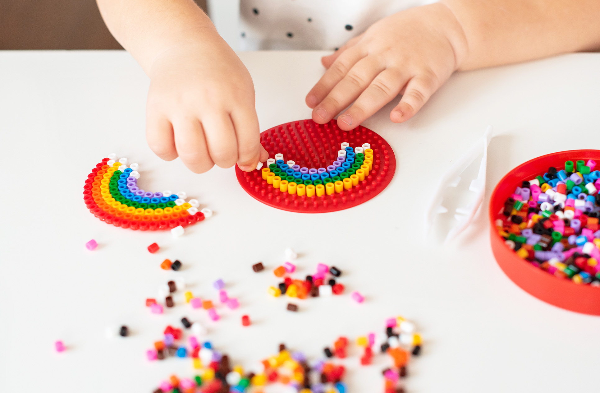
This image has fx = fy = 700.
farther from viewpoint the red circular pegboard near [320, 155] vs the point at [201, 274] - The red circular pegboard near [320, 155].
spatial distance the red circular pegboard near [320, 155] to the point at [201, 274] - 104 mm.
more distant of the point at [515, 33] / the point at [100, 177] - The point at [515, 33].
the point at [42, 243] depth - 363 mm.
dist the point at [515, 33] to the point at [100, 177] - 284 mm.
